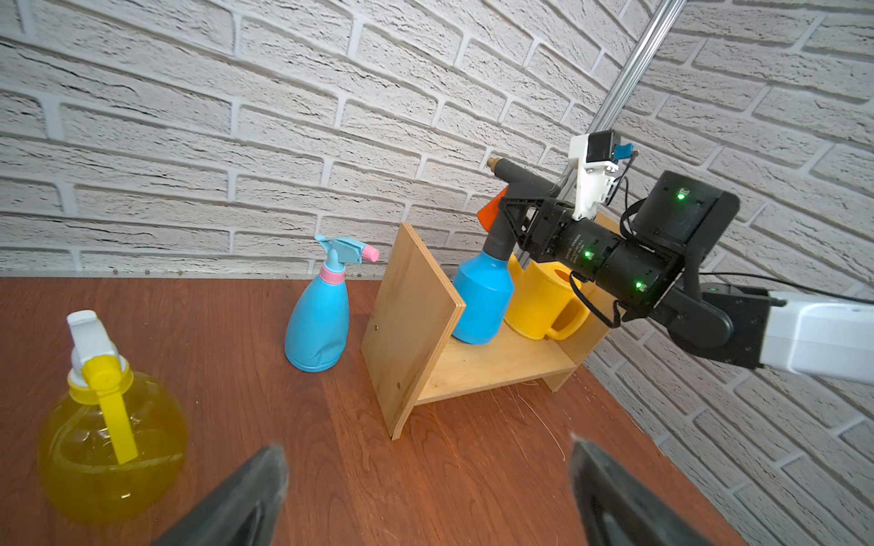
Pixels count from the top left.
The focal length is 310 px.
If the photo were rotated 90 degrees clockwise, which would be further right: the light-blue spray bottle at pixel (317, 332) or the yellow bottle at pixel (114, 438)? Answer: The light-blue spray bottle.
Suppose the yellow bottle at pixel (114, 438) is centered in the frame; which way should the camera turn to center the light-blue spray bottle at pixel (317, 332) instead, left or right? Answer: Right.
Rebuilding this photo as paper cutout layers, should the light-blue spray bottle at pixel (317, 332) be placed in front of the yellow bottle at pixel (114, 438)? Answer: No.
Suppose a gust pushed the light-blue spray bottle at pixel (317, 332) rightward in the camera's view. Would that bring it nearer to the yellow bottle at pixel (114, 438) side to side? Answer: No.
